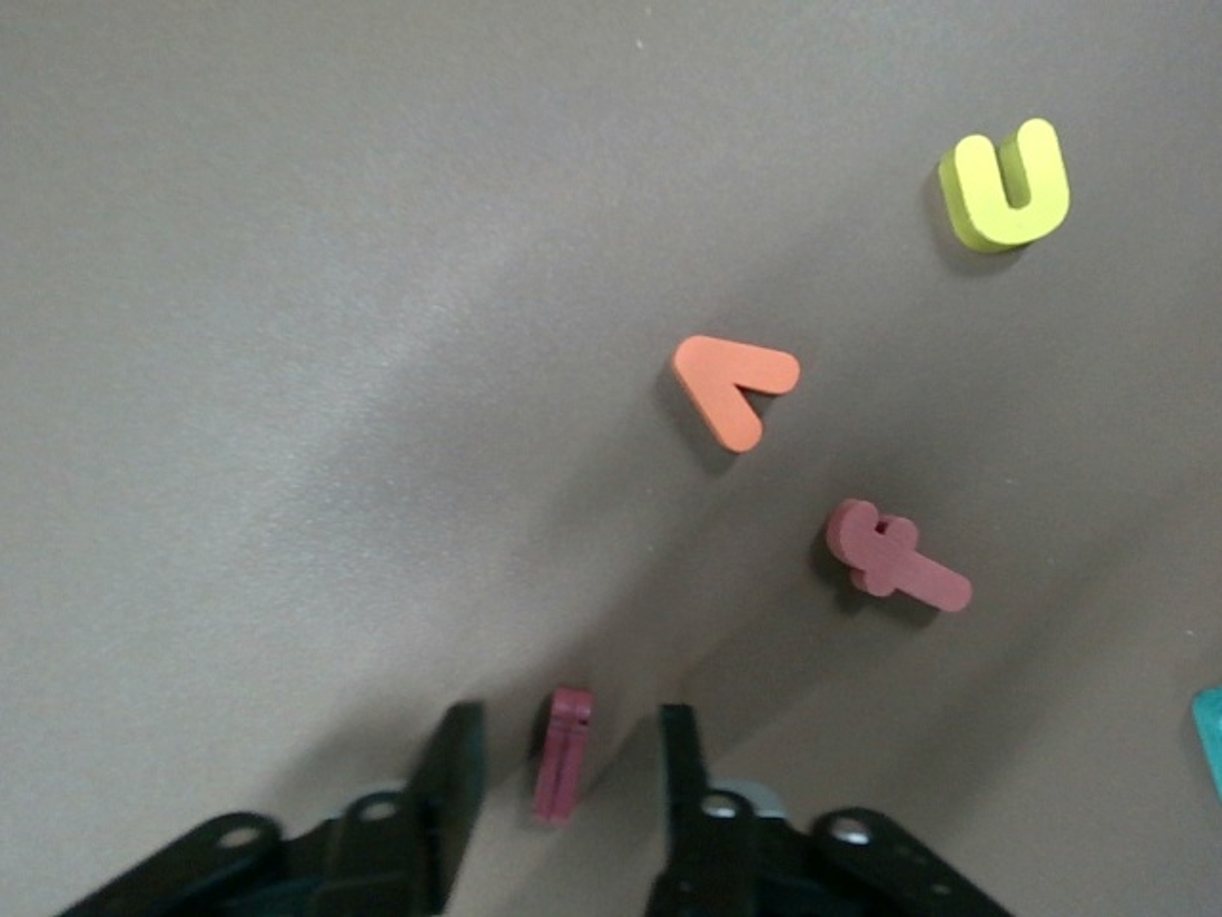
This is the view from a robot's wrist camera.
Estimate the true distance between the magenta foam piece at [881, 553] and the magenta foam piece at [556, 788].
8.3 cm
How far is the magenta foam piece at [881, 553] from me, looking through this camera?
15.3 cm
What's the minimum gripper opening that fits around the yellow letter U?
2.5 cm
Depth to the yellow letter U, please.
15.7 cm
